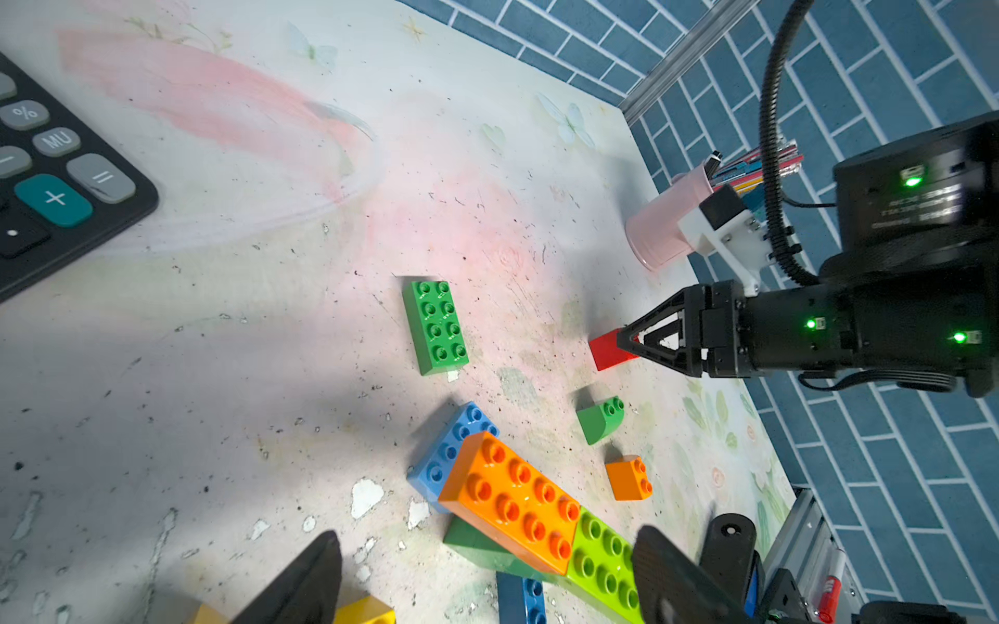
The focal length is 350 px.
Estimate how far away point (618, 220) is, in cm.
51.2
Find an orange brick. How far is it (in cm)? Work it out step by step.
Location: (626, 473)
Edge pixels: (611, 485), (647, 474)
Size in the image = √((647 - 611)² + (485 - 474)²) = 38 px
Actual size ≈ 3.3 cm
Distance = focal length × actual size / size in the image = 350 × 3.3 / 38 = 30.4 cm
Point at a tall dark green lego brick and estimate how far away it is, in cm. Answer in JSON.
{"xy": [470, 542], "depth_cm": 20.4}
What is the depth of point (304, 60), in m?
0.292
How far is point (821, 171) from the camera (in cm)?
52.9
